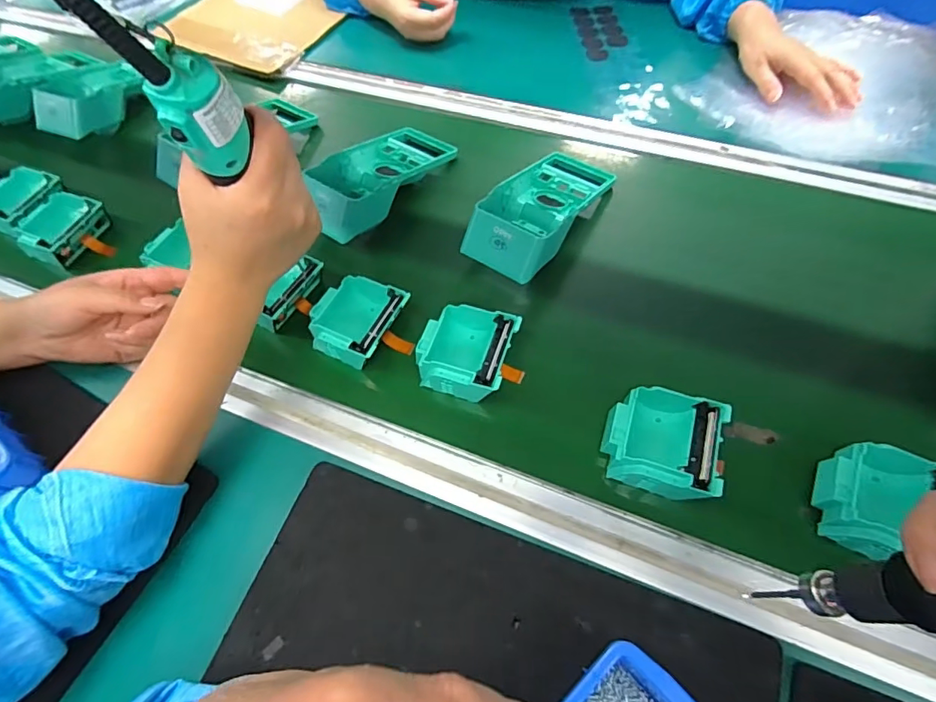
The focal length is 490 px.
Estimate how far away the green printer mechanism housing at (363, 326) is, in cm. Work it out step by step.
Edge pixels: (375, 281), (325, 355)
Physical span ≈ 8.2 cm
Span in the image = √((375 − 325)² + (355 − 281)²) = 89 px
Depth = focal length × physical span ÷ span in the image = 490 × 8.2 ÷ 89 = 45.1 cm
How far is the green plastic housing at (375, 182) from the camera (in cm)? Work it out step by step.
Edge pixels: (322, 225), (457, 148)
Physical span ≈ 17.2 cm
Span in the image = √((457 − 322)² + (225 − 148)²) = 155 px
Depth = focal length × physical span ÷ span in the image = 490 × 17.2 ÷ 155 = 54.4 cm
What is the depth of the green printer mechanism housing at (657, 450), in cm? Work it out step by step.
Edge pixels: (601, 441), (723, 441)
Physical span ≈ 9.4 cm
Span in the image = 723 − 601 = 122 px
Depth = focal length × physical span ÷ span in the image = 490 × 9.4 ÷ 122 = 37.8 cm
